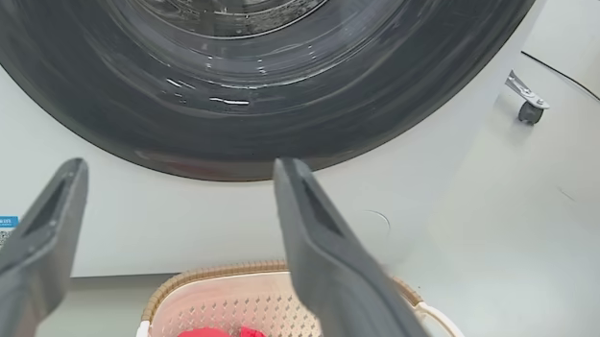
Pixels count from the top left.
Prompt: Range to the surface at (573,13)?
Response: 233.9 centimetres.

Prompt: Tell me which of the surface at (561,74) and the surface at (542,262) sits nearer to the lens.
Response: The surface at (542,262).

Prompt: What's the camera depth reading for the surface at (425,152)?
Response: 58.0 centimetres.

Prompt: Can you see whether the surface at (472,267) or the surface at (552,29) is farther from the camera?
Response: The surface at (552,29).

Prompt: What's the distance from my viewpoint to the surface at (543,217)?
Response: 101.5 centimetres.

